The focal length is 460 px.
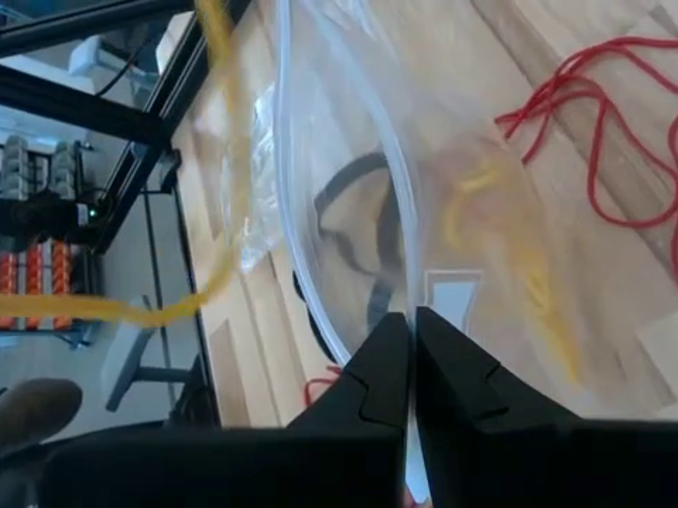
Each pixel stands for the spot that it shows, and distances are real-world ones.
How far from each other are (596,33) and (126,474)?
26.5cm

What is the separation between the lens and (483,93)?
265mm

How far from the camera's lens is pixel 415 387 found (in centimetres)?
8.7

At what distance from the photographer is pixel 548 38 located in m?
0.24

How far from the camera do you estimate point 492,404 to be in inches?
2.41

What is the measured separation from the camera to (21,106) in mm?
530

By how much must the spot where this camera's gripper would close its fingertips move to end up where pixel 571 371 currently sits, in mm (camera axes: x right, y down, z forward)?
(94, 37, 102)

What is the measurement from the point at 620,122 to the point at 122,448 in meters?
0.24

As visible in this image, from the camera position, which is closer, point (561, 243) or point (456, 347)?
point (456, 347)

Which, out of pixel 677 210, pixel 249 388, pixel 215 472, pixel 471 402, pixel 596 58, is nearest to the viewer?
pixel 215 472

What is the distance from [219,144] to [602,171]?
1.348 feet

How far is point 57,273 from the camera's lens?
3.47m

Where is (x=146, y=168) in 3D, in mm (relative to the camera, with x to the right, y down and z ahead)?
(-272, -121, 662)

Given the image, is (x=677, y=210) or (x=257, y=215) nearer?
(x=677, y=210)

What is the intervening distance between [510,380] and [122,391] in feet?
3.37

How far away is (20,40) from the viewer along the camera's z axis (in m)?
0.47

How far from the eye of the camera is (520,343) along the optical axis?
9.02 inches

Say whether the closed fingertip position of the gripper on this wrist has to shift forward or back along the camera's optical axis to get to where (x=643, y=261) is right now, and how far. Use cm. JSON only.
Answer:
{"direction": "forward", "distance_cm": 8.4}

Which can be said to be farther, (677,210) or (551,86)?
(551,86)

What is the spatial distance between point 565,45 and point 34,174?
4.35 m

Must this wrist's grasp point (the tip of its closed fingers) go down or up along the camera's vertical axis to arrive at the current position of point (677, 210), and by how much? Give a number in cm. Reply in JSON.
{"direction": "up", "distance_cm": 3.7}

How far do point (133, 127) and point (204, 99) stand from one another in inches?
4.30

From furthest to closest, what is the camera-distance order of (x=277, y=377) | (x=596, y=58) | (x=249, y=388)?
1. (x=249, y=388)
2. (x=277, y=377)
3. (x=596, y=58)

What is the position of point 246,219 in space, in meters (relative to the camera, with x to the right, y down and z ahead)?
(-0.089, -0.034, 0.452)

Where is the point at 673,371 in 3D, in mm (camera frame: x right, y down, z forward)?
(137, 48, 180)

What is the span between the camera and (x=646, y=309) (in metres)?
0.19

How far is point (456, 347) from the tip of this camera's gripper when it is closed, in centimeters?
2.9
